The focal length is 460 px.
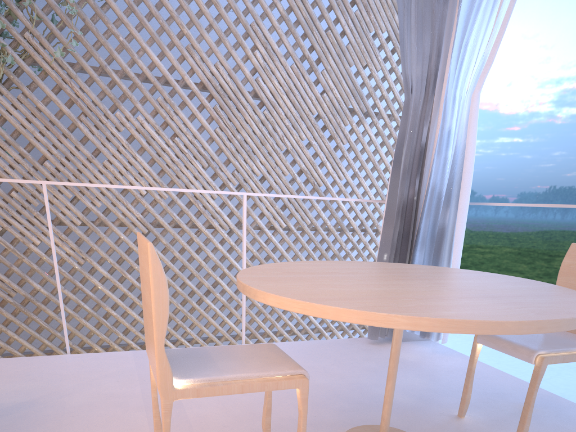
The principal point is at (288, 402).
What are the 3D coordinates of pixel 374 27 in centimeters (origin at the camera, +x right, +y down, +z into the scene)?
(56, -243, 301)

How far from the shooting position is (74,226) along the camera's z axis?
266 centimetres

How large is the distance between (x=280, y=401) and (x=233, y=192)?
28.0 inches

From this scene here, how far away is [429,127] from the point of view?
147cm

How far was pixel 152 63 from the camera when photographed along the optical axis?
2589 millimetres

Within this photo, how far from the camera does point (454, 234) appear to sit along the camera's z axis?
147 centimetres

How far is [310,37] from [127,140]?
131cm

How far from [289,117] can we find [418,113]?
184 centimetres

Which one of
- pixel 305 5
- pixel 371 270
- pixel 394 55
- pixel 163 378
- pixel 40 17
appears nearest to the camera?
pixel 163 378

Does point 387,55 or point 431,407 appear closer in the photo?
point 431,407

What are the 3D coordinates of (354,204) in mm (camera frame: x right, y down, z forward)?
(491, -1455, 3408)

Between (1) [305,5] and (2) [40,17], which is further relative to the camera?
(1) [305,5]

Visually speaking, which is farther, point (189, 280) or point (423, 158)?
point (189, 280)

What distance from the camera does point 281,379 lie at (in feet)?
2.34

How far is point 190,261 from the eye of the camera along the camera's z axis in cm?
308

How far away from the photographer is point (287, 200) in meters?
3.17

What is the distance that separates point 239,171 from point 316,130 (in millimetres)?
620

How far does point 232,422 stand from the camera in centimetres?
105

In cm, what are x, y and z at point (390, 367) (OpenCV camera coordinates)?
(20, -7, 90)

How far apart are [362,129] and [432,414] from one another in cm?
411

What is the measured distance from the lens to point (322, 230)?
3367 mm

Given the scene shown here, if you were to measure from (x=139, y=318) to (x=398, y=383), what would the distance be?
218 cm

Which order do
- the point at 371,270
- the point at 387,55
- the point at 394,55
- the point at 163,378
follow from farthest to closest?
the point at 394,55 > the point at 387,55 > the point at 371,270 > the point at 163,378
